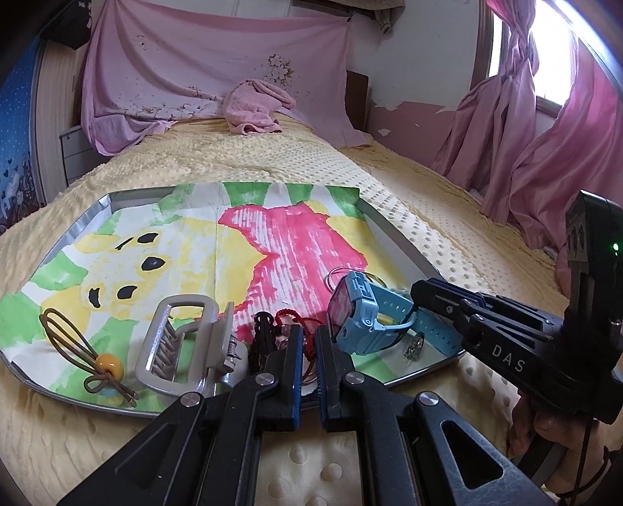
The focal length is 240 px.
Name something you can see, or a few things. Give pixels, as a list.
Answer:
- red cord (290,316)

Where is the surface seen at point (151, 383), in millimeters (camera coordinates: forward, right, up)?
(80, -68, -49)

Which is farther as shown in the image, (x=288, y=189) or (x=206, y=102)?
(x=206, y=102)

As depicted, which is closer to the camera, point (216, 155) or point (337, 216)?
point (337, 216)

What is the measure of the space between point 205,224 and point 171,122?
97.1cm

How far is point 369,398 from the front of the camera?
0.068m

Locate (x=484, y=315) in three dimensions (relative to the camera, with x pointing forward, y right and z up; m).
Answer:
(0.118, 0.109, -0.027)

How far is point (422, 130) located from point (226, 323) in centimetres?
139.4

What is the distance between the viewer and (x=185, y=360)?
0.400 feet

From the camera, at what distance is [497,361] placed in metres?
0.087

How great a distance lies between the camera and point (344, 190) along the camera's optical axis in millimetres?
311

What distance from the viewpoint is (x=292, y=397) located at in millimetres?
74

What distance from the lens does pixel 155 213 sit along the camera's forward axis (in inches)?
9.41

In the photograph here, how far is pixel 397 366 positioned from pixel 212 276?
0.518 feet

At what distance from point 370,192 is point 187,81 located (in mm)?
1211

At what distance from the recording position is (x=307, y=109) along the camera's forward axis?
1.258 metres

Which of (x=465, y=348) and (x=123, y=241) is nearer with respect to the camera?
(x=465, y=348)

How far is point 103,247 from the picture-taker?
18.1 centimetres
